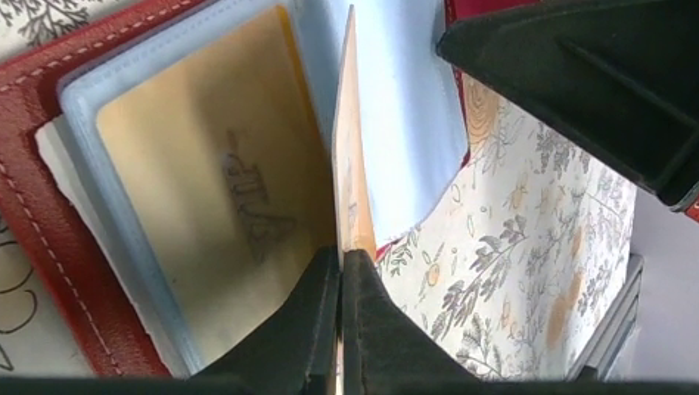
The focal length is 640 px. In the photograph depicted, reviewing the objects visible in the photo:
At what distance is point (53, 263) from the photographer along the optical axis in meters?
0.11

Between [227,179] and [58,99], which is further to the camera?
[227,179]

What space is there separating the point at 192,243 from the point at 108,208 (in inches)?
0.84

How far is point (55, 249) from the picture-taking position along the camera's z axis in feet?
0.36

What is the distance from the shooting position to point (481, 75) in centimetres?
19.9

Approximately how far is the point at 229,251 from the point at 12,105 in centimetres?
5.5

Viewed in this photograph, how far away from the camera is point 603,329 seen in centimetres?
55.9

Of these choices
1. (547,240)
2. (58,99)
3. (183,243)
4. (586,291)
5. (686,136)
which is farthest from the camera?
(586,291)

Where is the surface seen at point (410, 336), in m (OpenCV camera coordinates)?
(0.009, 0.020, 0.091)

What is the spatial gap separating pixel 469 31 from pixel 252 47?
86mm

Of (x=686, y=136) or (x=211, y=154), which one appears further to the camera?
(x=686, y=136)

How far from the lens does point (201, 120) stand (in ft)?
0.41

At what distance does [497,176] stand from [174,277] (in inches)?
7.58

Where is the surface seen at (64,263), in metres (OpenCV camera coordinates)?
(-0.051, 0.012, 0.113)

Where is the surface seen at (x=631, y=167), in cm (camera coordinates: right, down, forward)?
(8.7, -0.9, 19.5)

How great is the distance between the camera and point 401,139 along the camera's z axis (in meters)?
0.19

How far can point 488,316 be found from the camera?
311 mm

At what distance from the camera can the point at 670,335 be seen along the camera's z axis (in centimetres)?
69.1

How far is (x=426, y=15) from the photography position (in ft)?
0.63

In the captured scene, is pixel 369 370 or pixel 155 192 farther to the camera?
pixel 155 192

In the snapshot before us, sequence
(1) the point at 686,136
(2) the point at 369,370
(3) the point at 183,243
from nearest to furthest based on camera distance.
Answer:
(2) the point at 369,370
(3) the point at 183,243
(1) the point at 686,136

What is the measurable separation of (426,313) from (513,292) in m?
0.10

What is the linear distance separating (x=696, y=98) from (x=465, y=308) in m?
0.13
